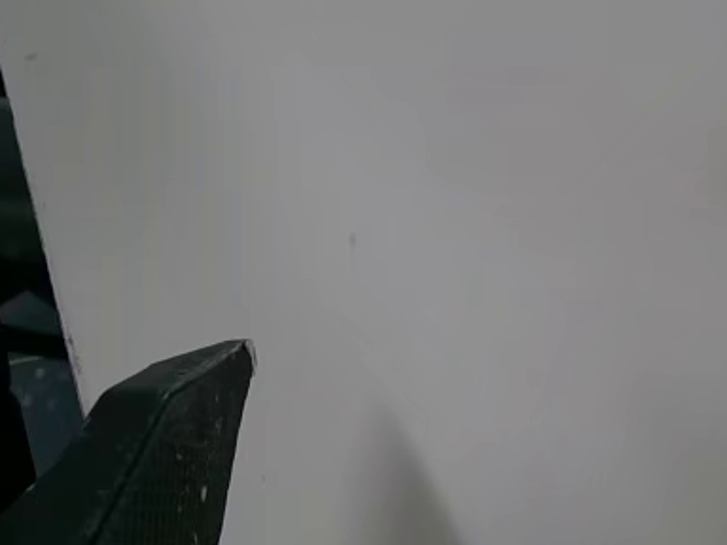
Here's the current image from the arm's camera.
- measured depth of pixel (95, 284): 19 centimetres.
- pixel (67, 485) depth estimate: 7 centimetres.
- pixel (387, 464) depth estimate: 14 centimetres.
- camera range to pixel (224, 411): 9 centimetres.
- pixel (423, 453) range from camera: 14 centimetres.
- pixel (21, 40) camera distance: 24 centimetres.
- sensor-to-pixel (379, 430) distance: 15 centimetres.
